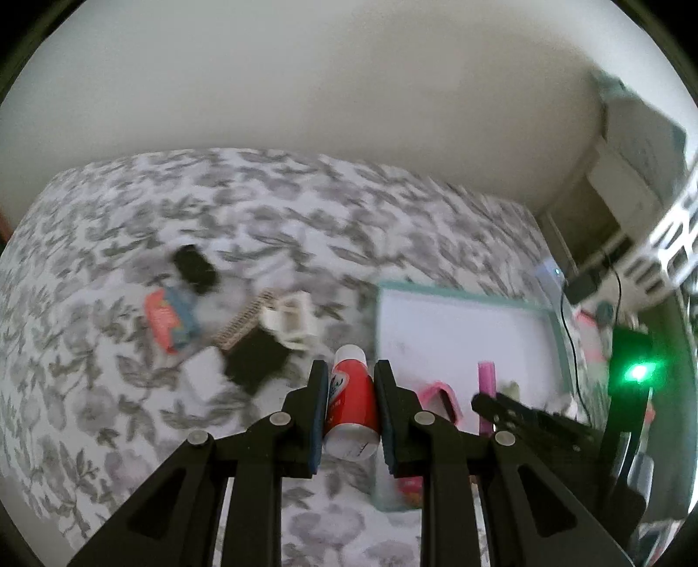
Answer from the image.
Prompt: Seen from the camera, which is farther off, the spot at pixel column 501, row 150 or the spot at pixel column 247, row 220?
Response: The spot at pixel column 501, row 150.

Prompt: depth of the spot at pixel column 304, row 433
Answer in mm.
Response: Around 74 mm.

Prompt: Let me know the depth of the spot at pixel column 212, row 223. Answer in mm.
Response: Around 318 mm.

Prompt: Who's farther from the camera here, the spot at pixel column 360, row 407 or the spot at pixel column 285, row 313?
Response: The spot at pixel column 285, row 313.

Prompt: What depth does the camera see the spot at pixel column 166, row 368 at, in mm?
Response: Around 222 mm.

